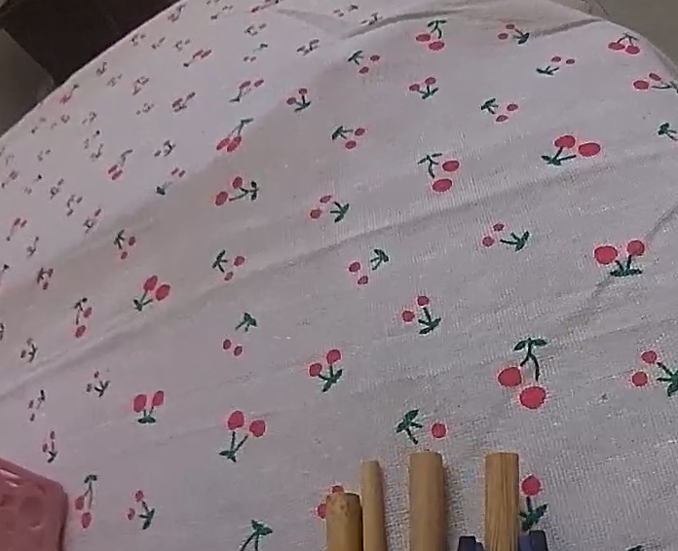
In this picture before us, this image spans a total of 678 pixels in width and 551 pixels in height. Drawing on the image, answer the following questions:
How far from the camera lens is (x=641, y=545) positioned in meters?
0.104

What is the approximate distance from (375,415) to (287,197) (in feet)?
0.293

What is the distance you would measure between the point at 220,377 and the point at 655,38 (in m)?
0.605

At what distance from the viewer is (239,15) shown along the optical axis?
1.040 ft

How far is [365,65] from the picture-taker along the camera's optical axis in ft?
0.753

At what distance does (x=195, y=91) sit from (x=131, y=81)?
83 mm

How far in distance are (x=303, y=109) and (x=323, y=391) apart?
116 mm

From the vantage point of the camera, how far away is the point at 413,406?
14.6 centimetres

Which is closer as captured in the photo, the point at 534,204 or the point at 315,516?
the point at 315,516

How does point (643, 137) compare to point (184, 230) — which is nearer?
point (643, 137)

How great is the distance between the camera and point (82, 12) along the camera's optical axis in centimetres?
75.5

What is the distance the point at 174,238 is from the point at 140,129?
0.093 metres

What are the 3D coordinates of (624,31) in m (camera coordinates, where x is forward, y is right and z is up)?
(0.205, 0.103, 0.102)

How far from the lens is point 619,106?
177mm

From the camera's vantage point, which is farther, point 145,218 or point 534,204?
point 145,218

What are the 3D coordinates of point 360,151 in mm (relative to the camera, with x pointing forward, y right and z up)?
(208, 6, 43)

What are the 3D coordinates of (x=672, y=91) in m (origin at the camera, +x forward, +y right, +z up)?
(0.176, 0.107, 0.069)

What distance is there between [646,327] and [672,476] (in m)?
0.038

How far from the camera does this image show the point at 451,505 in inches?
5.02

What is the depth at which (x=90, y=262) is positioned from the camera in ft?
0.799

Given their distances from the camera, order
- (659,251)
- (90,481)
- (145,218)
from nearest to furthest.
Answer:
(659,251) < (90,481) < (145,218)

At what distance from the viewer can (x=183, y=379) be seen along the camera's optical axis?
7.39 inches

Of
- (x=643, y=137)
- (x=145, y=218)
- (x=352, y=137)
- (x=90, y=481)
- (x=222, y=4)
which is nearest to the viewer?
(x=643, y=137)
